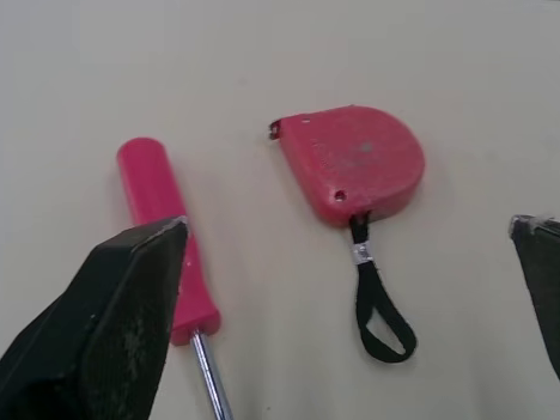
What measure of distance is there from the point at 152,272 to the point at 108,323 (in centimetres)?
1.7

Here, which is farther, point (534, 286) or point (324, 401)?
point (324, 401)

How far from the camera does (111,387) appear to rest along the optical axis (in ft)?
0.215

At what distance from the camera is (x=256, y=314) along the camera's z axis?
18.3 cm

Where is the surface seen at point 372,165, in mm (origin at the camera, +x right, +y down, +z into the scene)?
(40, -19, 202)

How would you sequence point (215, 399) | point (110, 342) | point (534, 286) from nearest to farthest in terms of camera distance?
point (110, 342) → point (534, 286) → point (215, 399)

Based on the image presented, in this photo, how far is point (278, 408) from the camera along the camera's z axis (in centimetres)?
16.3

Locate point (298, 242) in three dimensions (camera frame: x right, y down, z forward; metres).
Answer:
(0.008, 0.013, 0.201)

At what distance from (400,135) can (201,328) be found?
12.0cm

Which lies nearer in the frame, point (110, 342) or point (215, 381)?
point (110, 342)

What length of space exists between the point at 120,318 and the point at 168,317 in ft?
0.074

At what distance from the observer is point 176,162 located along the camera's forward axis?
8.51 inches

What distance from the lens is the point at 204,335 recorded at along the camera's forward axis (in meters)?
0.165

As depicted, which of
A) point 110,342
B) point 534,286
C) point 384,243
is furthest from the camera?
point 384,243

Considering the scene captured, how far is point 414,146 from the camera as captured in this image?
0.207 metres

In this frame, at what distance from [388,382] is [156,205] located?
0.106 m

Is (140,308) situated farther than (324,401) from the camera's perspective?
No

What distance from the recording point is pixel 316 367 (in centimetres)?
17.1

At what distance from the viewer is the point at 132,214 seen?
0.593ft

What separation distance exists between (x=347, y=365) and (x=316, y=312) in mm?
23

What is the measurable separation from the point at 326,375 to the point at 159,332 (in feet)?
0.330

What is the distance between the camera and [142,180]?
0.184 meters

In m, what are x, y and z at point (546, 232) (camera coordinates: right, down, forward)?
(0.050, 0.004, 0.084)
